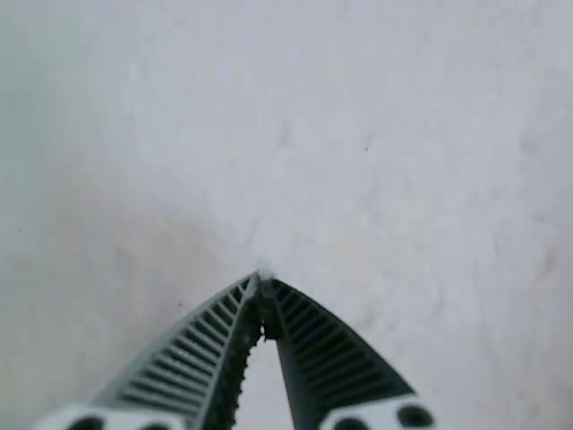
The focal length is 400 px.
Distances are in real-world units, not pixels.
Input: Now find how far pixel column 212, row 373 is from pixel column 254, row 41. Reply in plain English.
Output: Around 15.3 cm.
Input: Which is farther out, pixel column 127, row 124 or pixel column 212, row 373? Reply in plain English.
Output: Probably pixel column 127, row 124.
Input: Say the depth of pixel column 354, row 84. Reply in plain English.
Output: Somewhere near 18.6 cm.
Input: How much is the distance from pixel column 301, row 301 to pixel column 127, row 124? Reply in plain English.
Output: Roughly 11.7 cm in a straight line.
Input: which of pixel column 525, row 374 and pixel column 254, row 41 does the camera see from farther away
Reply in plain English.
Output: Looks like pixel column 254, row 41.
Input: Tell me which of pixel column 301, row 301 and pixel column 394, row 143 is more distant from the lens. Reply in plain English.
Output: Pixel column 394, row 143, by depth.
